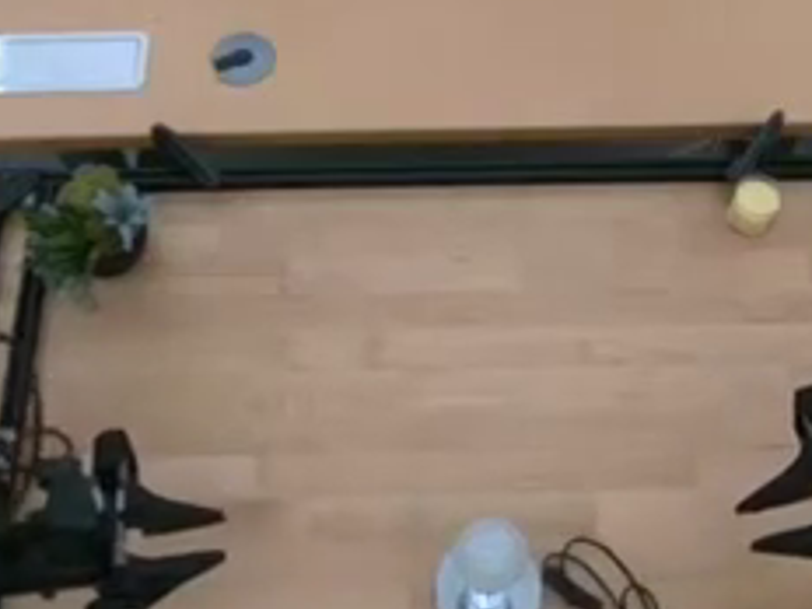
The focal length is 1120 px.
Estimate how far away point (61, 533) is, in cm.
79.0
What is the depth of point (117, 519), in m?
0.876
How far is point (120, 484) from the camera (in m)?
0.888
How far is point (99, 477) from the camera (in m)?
0.883
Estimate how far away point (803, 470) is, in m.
0.874
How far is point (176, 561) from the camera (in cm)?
84.6
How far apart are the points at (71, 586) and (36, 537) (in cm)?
4.6
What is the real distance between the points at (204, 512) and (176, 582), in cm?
5.7
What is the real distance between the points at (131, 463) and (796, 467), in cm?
54.2
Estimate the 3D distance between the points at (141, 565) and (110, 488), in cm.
8.6
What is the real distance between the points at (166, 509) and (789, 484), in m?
0.490
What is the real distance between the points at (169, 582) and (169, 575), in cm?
1.1
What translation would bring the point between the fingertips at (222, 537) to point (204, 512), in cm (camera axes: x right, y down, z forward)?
-1.4, -1.9, 0.4
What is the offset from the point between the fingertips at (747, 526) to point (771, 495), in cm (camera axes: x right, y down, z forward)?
2.2, -2.4, 0.8
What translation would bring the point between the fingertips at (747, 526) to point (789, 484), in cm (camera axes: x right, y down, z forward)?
3.5, -3.2, 0.5
